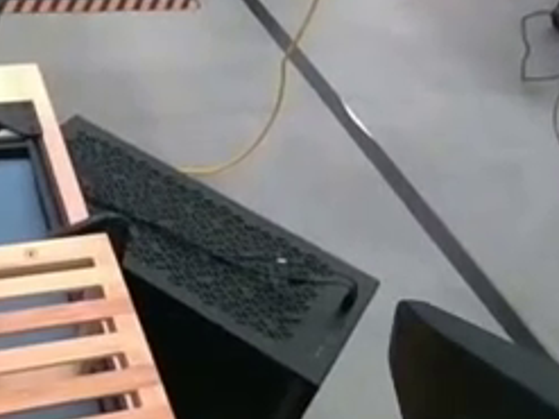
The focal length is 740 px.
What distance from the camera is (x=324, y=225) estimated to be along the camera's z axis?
215.7 centimetres

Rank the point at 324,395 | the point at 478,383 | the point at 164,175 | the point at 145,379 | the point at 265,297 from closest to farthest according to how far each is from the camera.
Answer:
the point at 478,383 < the point at 145,379 < the point at 265,297 < the point at 164,175 < the point at 324,395

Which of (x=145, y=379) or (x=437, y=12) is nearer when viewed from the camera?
(x=145, y=379)

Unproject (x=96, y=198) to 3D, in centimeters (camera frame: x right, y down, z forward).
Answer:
(-29.6, -1.8, 116.2)

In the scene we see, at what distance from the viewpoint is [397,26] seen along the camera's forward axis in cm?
315.8

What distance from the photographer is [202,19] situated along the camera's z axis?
282.1cm

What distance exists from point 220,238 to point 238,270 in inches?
2.58

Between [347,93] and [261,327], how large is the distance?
5.716ft

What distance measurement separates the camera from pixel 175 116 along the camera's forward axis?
92.27 inches

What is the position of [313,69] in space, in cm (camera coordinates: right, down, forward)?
(11.0, -50.9, 275.5)

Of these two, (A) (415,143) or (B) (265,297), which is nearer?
(B) (265,297)

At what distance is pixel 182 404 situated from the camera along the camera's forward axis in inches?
46.33

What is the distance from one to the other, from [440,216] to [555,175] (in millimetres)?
543

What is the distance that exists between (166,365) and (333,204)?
116.9 cm

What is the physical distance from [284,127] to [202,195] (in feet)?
4.12

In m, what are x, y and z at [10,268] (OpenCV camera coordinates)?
(-0.178, 0.039, 0.465)

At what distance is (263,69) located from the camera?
2.67 m

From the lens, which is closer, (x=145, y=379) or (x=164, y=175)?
(x=145, y=379)

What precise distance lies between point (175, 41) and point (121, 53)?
0.766 ft

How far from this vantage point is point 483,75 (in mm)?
3025

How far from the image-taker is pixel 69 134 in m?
1.25

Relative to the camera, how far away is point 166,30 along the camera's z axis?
2.70 metres

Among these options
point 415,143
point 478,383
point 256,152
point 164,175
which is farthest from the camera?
point 415,143
